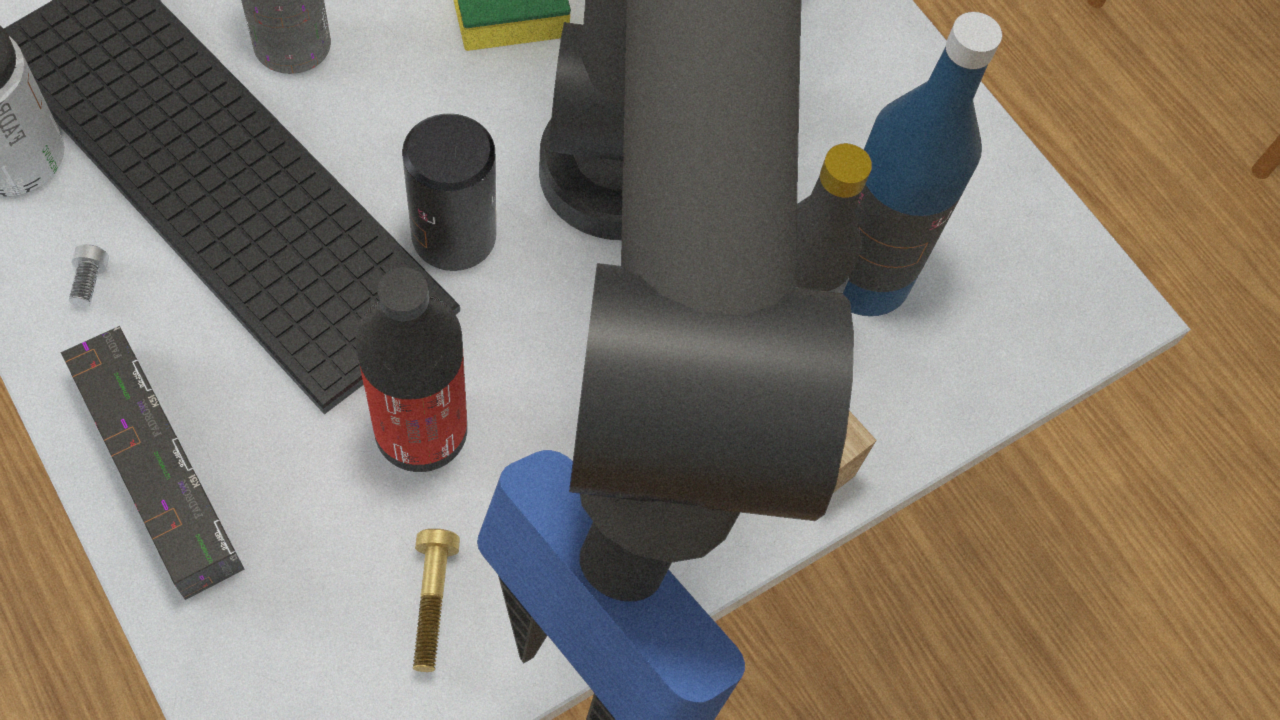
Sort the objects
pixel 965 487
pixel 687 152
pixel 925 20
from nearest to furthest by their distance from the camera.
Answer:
pixel 687 152 < pixel 925 20 < pixel 965 487

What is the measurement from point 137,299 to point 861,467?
0.558 m

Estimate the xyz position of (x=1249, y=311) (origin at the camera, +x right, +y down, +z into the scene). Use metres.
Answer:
(0.883, -0.070, 2.063)

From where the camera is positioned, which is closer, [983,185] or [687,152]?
[687,152]

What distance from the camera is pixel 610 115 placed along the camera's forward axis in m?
1.019

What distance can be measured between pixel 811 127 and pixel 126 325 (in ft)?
1.866

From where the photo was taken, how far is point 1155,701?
1.796m

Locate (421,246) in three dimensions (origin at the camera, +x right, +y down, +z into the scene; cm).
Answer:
(-16.6, -8.6, 108.5)

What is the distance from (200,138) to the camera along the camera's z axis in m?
1.118

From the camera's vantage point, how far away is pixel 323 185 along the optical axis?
110.9cm

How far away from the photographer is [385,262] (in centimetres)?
108.4

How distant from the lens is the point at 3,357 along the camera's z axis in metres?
1.042

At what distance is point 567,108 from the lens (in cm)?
101.7

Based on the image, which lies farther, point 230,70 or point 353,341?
point 230,70

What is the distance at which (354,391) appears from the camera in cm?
105.1

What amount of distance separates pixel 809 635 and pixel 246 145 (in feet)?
3.275

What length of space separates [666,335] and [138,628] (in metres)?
0.571

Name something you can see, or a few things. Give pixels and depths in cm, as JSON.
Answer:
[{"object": "bottle", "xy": [919, 169], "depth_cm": 94.5}, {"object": "bolt", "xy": [432, 592], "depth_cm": 96.9}]
